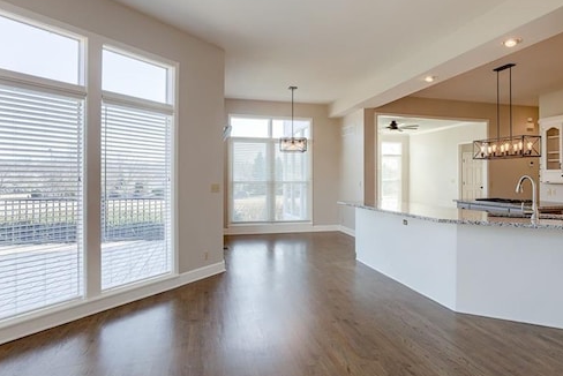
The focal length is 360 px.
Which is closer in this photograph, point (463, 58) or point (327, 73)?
point (463, 58)

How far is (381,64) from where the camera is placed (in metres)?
5.29

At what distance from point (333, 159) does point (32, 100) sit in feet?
20.6

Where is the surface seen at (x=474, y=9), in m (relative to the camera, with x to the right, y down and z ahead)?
(1.94, -1.78, 3.44)

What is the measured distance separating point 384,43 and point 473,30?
1.09 m

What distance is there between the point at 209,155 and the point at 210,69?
1.11 m

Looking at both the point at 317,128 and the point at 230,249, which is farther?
the point at 317,128

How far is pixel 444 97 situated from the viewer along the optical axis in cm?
708

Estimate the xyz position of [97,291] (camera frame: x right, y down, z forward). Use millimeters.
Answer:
(-1742, 982, 3642)

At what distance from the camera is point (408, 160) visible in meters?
12.3

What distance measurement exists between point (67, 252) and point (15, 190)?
680 mm

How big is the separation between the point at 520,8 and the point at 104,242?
14.8 feet

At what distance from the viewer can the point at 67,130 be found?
342 cm

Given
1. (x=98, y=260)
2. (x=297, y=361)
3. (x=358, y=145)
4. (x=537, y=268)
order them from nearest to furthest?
1. (x=297, y=361)
2. (x=537, y=268)
3. (x=98, y=260)
4. (x=358, y=145)

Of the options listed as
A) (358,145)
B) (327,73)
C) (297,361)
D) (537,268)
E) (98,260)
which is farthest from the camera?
(358,145)

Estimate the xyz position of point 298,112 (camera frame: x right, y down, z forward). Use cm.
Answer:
(41, -175, 830)

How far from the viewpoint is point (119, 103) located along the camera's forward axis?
382 cm

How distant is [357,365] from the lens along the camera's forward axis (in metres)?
2.48

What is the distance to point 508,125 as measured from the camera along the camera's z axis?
7630 millimetres

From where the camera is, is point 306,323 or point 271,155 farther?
point 271,155

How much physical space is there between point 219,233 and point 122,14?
280 cm

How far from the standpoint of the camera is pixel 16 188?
3100 millimetres

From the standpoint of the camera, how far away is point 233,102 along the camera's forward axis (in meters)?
8.00
